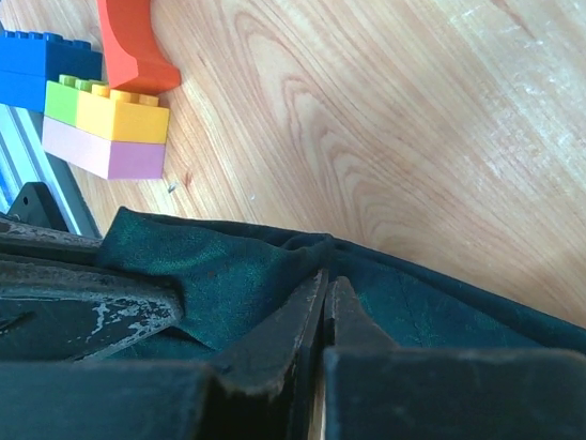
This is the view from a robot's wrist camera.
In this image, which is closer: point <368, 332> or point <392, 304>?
point <368, 332>
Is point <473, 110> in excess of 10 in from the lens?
nope
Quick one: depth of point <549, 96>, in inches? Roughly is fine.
6 in
